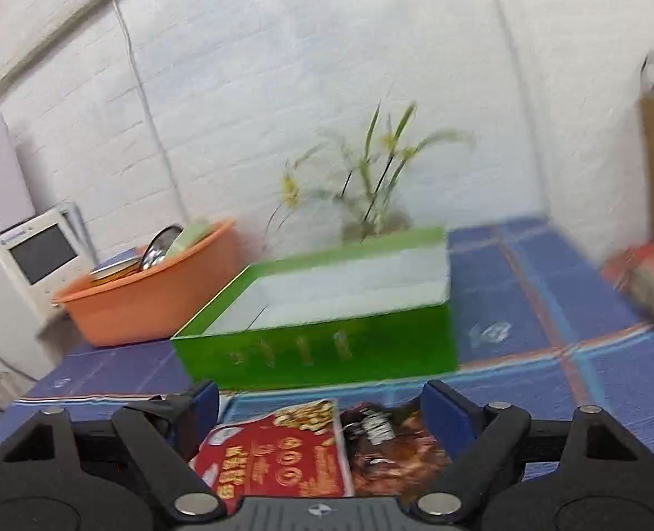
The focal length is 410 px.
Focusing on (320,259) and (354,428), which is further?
(320,259)

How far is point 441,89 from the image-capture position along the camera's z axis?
24.13 inches

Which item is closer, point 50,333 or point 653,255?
point 653,255

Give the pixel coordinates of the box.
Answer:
(321, 322)

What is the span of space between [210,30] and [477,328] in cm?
66.1

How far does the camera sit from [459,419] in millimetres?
102

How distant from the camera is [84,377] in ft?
1.826

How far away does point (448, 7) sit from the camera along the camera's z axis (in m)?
0.555

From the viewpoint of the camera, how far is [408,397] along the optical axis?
0.327 metres

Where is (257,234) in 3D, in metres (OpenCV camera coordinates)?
(-0.131, -0.059, 0.779)

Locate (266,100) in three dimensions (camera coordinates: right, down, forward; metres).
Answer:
(-0.104, -0.289, 0.678)

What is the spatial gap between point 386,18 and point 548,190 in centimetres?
39.4

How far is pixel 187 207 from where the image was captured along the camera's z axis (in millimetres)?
789

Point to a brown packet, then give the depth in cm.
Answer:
(398, 449), 23.0 cm

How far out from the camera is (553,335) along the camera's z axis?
0.335 m

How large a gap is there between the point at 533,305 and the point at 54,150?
39.62 inches

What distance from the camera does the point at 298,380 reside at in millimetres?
380

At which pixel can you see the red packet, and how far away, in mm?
(282, 455), 248 mm

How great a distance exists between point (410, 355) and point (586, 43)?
60.5 centimetres

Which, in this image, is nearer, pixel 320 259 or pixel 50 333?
pixel 320 259
